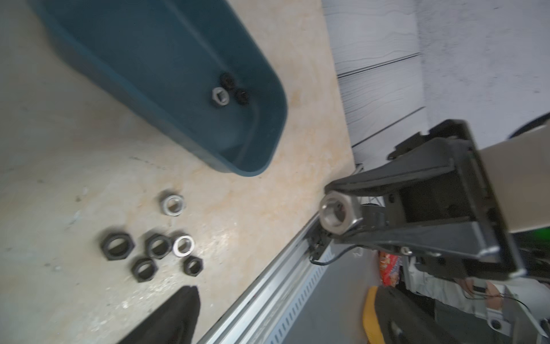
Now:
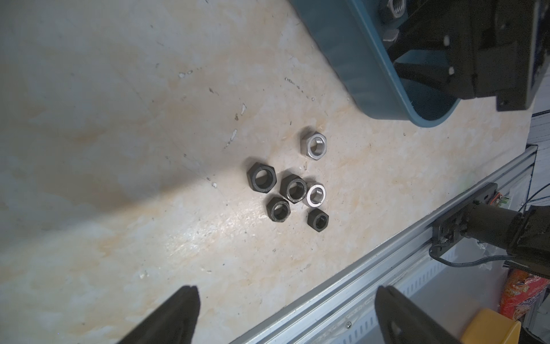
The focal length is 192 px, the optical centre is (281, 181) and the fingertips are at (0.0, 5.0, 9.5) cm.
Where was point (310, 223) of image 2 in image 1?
[186, 271]
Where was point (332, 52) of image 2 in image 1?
[171, 134]
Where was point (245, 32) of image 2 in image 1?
[78, 129]
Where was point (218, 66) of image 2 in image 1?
[47, 159]
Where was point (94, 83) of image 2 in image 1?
out of view
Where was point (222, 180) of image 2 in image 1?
[67, 261]
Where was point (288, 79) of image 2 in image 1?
[134, 158]
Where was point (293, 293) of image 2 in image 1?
out of view
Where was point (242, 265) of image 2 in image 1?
[110, 339]
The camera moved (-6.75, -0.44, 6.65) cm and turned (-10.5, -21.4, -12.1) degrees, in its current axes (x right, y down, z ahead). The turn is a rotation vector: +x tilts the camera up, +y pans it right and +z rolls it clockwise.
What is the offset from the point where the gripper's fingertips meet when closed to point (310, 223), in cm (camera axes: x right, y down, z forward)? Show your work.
Same point in image 1: (186, 271)
Lens distortion: small
Without the rotation = (186, 271) rotated by (10.5, 21.4, 12.1) degrees = (257, 213)
Parallax in x = 257 - 310 = -53 px
Pixels from centre = 257 - 281 = -24 px
Depth = (focal length × move right - pixels from centre × move ahead) / parallax = (192 × (-6.75) - (-24) × 6.65) / (-53) = (-1296 - (-159.6)) / (-53) = -1136.4 / (-53) = 21.4 cm
Right of the camera ≈ 3.3 cm
Down from the camera ≈ 4.3 cm
From the fingertips = (right, down, depth) - fingertips = (3.3, 4.3, 21.4) - (0.0, 5.0, 9.5) = (3.3, -0.7, 11.9) cm
Would the fingertips close on that exact spot? no
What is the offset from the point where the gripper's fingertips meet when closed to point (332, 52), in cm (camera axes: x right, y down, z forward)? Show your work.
Same point in image 1: (171, 134)
Lens distortion: small
Without the rotation = (171, 134) rotated by (10.5, 21.4, 12.1) degrees = (263, 89)
Parallax in x = 263 - 332 = -69 px
Pixels from centre = 263 - 281 = -18 px
Depth = (focal length × move right - pixels from centre × move ahead) / parallax = (192 × (-6.75) - (-18) × 6.65) / (-69) = (-1296 - (-119.7)) / (-69) = -1176.3 / (-69) = 17.0 cm
Right of the camera ≈ 4.5 cm
Down from the camera ≈ -10.7 cm
From the fingertips = (right, down, depth) - fingertips = (4.5, -10.7, 17.0) - (0.0, 5.0, 9.5) = (4.5, -15.7, 7.5) cm
Would the fingertips close on that exact spot? no
